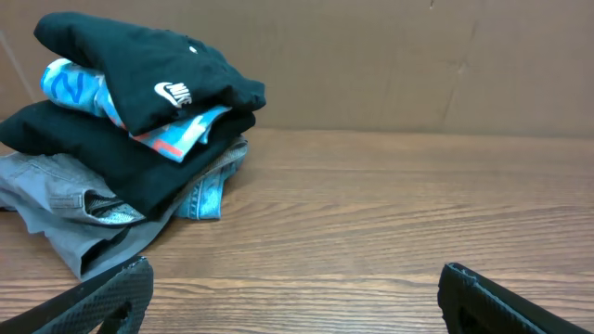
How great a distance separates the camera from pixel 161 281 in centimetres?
28.5

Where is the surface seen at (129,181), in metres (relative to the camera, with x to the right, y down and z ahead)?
(-0.163, 0.013, 0.289)

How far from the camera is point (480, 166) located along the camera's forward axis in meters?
0.533

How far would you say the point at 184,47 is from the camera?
1.087ft

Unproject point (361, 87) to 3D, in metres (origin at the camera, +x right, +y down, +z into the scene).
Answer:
(0.123, -0.156, 0.588)

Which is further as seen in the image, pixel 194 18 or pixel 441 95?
pixel 441 95

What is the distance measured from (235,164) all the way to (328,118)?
0.818ft

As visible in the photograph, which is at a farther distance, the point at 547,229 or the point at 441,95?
the point at 441,95

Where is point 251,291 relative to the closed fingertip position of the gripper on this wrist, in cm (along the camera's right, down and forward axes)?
(-4.3, 8.3, 18.7)

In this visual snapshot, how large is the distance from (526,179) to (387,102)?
10.87 inches

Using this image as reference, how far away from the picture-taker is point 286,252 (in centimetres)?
32.7

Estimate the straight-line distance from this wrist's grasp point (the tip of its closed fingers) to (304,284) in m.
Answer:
0.214

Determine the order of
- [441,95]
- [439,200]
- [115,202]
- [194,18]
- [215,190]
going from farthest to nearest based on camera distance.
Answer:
[441,95] > [194,18] > [439,200] > [215,190] > [115,202]

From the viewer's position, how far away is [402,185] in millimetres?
461

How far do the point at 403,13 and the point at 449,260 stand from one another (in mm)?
416

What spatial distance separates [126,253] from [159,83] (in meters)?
0.173

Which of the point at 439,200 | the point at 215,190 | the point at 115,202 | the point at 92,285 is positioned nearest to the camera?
the point at 92,285

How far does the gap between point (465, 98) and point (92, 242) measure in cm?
67.6

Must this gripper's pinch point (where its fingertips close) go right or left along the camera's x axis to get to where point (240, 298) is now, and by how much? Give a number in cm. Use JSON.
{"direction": "left", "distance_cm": 5.2}

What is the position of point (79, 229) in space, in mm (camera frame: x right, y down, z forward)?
(-204, 58, 278)

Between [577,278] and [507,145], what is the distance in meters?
0.371

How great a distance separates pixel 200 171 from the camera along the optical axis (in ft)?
1.094

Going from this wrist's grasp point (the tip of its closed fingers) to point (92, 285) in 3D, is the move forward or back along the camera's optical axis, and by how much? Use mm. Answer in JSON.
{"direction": "back", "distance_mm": 24}

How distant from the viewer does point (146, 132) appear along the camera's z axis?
272 millimetres

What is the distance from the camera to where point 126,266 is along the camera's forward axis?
8.4cm

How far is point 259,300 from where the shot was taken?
10.84 inches

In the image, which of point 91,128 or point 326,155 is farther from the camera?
point 326,155
